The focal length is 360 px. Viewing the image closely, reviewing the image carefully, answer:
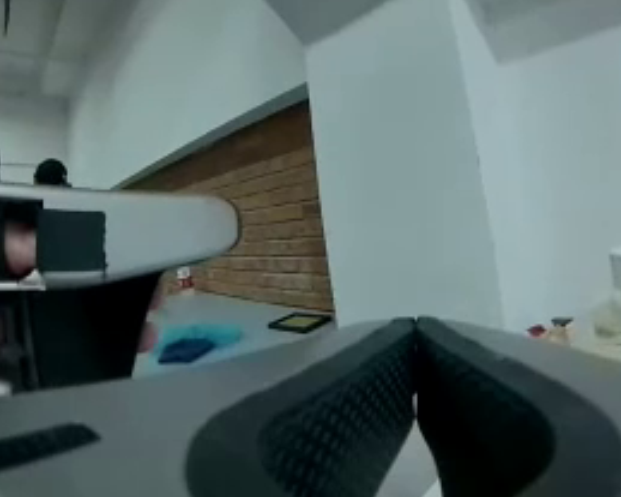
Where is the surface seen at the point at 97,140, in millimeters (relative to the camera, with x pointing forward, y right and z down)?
(3042, -1898, -828)

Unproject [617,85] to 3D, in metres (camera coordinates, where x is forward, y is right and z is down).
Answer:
(0.449, 0.541, -0.269)

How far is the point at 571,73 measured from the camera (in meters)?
0.507

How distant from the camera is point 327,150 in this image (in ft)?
2.586

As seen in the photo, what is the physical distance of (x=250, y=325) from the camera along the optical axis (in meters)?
1.149

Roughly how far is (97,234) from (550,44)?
0.764 m

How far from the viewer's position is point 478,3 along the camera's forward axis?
0.578 metres

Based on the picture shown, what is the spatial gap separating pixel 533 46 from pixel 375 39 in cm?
33.1

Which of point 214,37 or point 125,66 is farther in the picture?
point 125,66

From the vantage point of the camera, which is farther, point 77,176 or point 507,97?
point 77,176

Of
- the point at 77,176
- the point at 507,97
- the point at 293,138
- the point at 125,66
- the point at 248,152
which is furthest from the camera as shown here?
the point at 77,176

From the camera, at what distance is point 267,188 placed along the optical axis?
4.363 feet

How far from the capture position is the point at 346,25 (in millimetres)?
689

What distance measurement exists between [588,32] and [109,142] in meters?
3.063

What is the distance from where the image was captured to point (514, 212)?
0.588m

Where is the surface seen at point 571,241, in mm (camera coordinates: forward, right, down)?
(584, 488, 11)

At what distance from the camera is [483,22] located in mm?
577

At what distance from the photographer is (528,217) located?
63.4cm

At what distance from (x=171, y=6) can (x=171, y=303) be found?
144.5 cm

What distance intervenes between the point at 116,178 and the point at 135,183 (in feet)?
0.550

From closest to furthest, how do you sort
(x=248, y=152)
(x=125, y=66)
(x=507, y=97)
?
(x=507, y=97) → (x=248, y=152) → (x=125, y=66)

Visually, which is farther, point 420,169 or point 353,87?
point 353,87

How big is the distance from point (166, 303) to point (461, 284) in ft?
4.476
